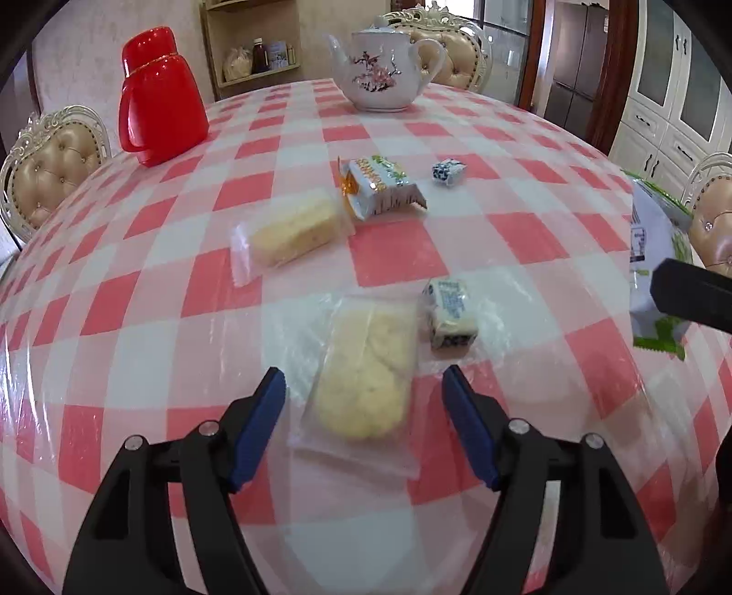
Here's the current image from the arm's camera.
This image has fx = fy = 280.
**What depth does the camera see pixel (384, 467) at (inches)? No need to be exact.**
About 4 inches.

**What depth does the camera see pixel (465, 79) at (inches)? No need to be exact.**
About 33 inches.

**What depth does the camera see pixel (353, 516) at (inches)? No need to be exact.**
About 3 inches.

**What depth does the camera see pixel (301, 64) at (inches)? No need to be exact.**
About 35 inches.

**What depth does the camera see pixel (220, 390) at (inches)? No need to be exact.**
About 5 inches.

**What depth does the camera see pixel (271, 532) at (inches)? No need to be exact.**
About 3 inches.

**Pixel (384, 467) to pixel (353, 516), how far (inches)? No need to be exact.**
About 1 inch.

